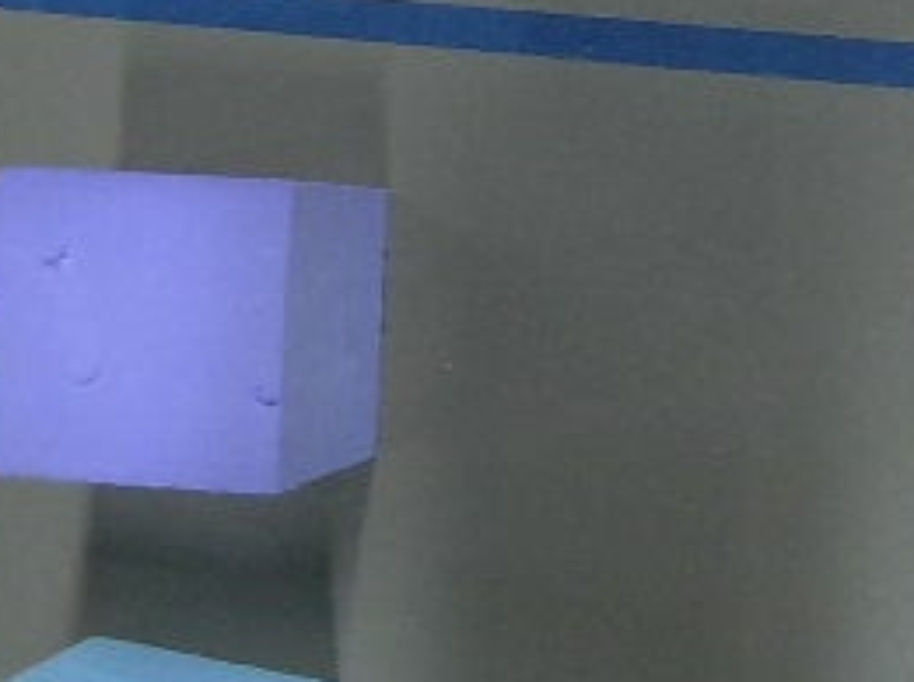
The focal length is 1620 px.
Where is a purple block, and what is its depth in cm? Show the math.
Position in the image: (180, 323)
Edge pixels: (175, 485), (192, 174)
Span in pixels = √((192 − 175)² + (485 − 174)²) = 311 px
Physical span ≈ 6.1 cm
Depth = focal length × physical span ÷ span in pixels = 1620 × 6.1 ÷ 311 = 31.8 cm
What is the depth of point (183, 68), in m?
0.383
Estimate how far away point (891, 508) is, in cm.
36.0
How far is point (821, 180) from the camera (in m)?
0.364
